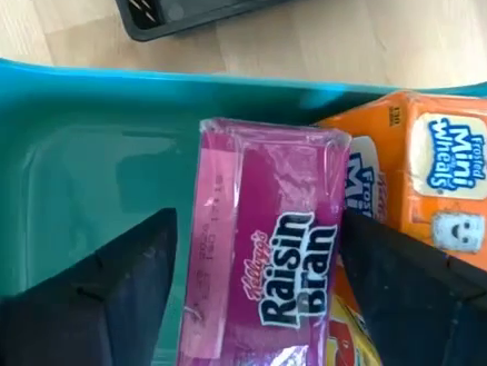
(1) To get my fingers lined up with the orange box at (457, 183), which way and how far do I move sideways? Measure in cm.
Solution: Roughly 5.0 cm to the right.
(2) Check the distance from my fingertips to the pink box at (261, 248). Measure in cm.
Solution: 1.6 cm.
